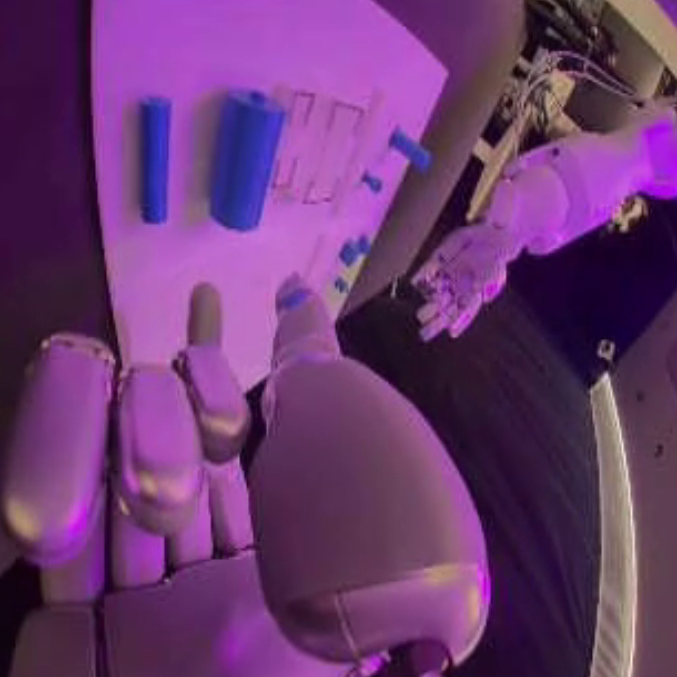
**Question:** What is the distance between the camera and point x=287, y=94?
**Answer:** Roughly 0.162 metres from the viewpoint.

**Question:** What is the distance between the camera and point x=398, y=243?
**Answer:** Roughly 0.614 metres from the viewpoint.

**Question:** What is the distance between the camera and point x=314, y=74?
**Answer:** Roughly 0.177 metres from the viewpoint.

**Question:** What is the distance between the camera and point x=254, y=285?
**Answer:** Roughly 0.263 metres from the viewpoint.

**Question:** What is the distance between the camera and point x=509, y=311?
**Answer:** Roughly 2.211 metres from the viewpoint.

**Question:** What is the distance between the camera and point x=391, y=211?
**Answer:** Roughly 0.460 metres from the viewpoint.

